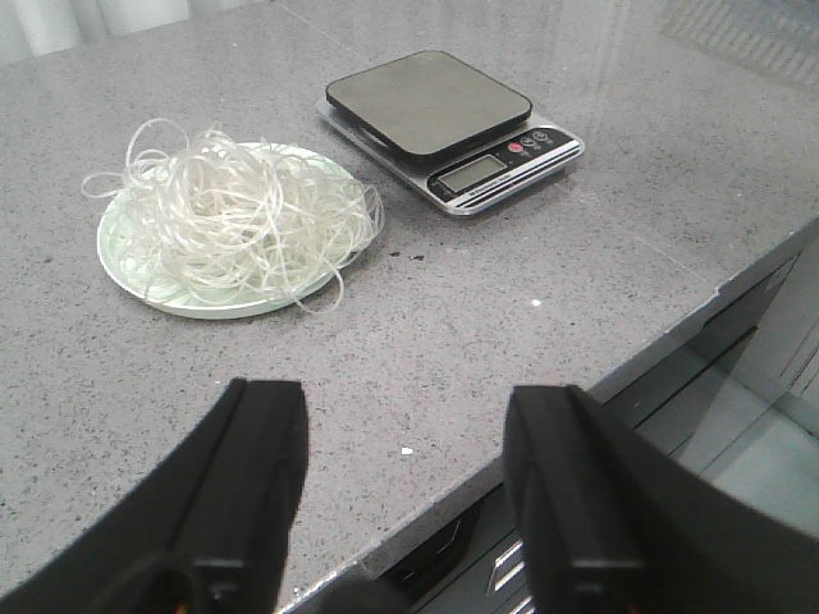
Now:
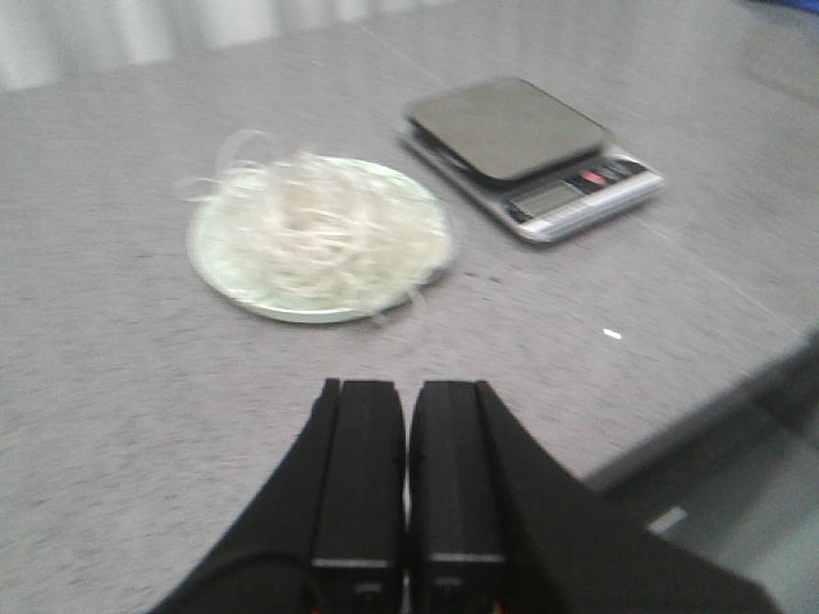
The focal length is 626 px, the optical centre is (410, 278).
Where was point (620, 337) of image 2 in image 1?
[543, 305]
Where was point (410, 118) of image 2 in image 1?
[330, 97]
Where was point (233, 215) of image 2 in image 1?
[140, 209]
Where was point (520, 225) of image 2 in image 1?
[444, 201]
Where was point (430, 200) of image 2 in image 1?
[350, 180]
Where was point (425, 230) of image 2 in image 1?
[344, 210]
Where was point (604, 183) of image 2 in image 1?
[527, 153]
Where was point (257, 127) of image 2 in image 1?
[170, 115]
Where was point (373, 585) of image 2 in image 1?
on the gripper
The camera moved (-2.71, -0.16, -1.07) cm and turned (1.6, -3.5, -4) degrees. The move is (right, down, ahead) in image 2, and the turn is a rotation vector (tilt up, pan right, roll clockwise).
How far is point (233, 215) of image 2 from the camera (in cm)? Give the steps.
Match in image 1: (140, 209)
Lens distortion: small
With the camera's turn undone = (140, 209) rotated by (-1.6, 3.5, 4) degrees = (190, 211)
Disparity in x = 190 - 233 = -43 px
Pixels from centre = 190 - 410 = -220 px
Depth = (focal length * move right - pixels from centre * move ahead) / disparity = (626 * (-2.71) - (-220) * (-1.07)) / (-43) = (-1696.46 - 235.4) / (-43) = -1931.86 / (-43) = 44.9 cm
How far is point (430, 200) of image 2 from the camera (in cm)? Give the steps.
Match in image 1: (350, 180)
Lens distortion: small
With the camera's turn undone = (350, 180) rotated by (-1.6, 3.5, 4) degrees = (395, 196)
Disparity in x = 395 - 430 = -35 px
Pixels from centre = 395 - 410 = -15 px
Depth = (focal length * move right - pixels from centre * move ahead) / disparity = (626 * (-2.71) - (-15) * (-1.07)) / (-35) = (-1696.46 - 16.05) / (-35) = -1712.51 / (-35) = 48.9 cm
